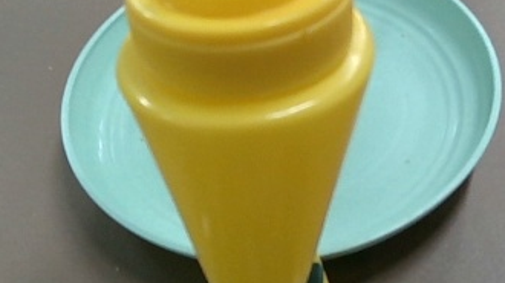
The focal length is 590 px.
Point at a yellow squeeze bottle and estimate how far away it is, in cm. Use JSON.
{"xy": [245, 58], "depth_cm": 8.3}
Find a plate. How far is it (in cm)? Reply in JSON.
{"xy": [429, 112], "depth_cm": 27.5}
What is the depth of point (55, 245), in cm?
24.1
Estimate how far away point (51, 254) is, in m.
0.238
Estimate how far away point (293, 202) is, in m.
0.096
